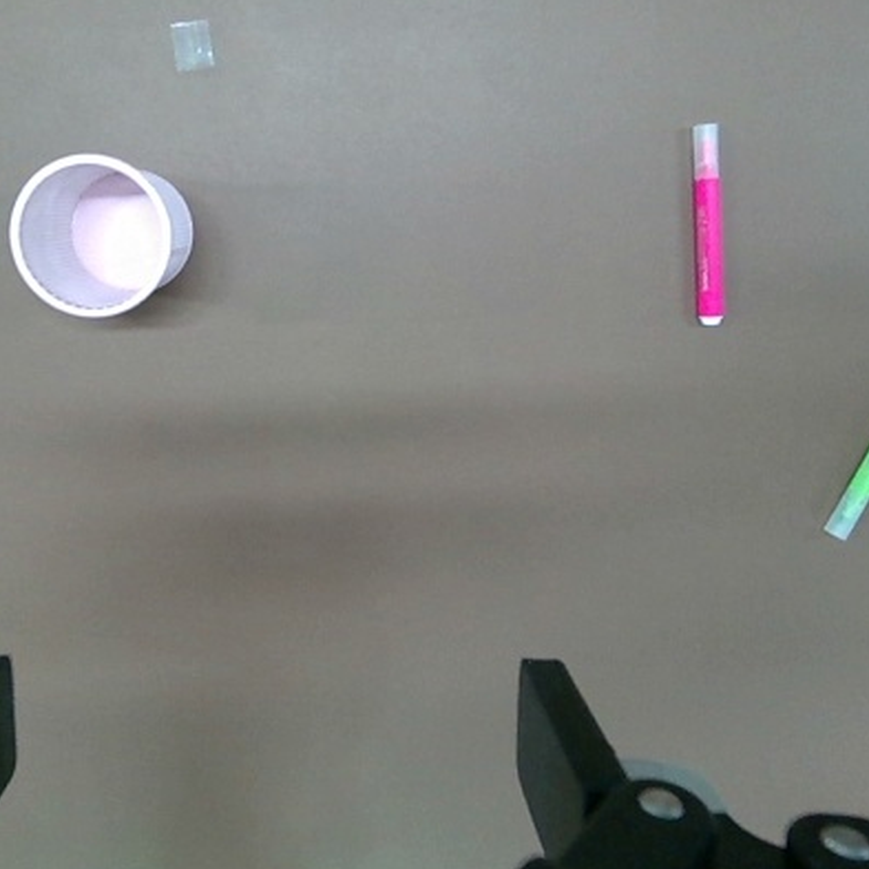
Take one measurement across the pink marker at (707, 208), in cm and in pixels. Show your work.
Actual size: about 13.1 cm
Edges: (706, 124), (710, 323)
Apparent size = sqrt((710 - 706)^2 + (323 - 124)^2) = 199 px
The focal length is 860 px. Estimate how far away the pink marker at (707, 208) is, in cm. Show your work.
Distance from the camera = focal length * actual size / apparent size = 860 * 13.1 / 199 = 56.6 cm
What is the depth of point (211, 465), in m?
0.599
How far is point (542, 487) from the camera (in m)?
0.600
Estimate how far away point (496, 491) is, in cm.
60.1
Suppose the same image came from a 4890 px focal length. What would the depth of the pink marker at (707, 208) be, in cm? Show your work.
Distance from the camera = focal length * actual size / apparent size = 4890 * 13.1 / 199 = 321.9 cm
